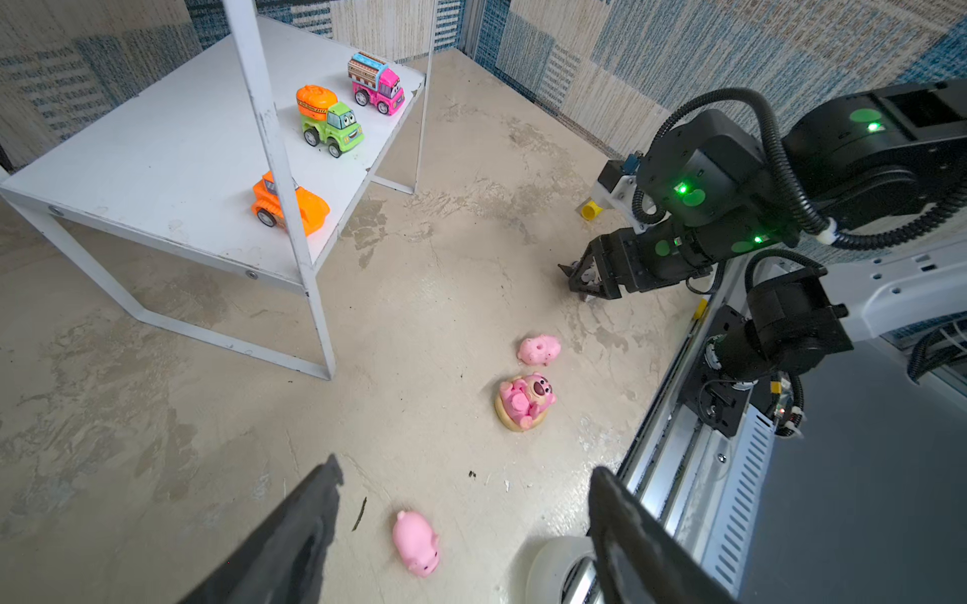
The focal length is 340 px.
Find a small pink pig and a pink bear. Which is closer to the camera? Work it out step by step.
Small pink pig: pixel (414, 537), depth ≈ 27.8 cm
Pink bear: pixel (529, 397), depth ≈ 35.4 cm
Comparison: 27.8 < 35.4
Answer: small pink pig
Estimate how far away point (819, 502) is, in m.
0.393
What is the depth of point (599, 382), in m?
0.417
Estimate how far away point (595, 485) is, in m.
0.090
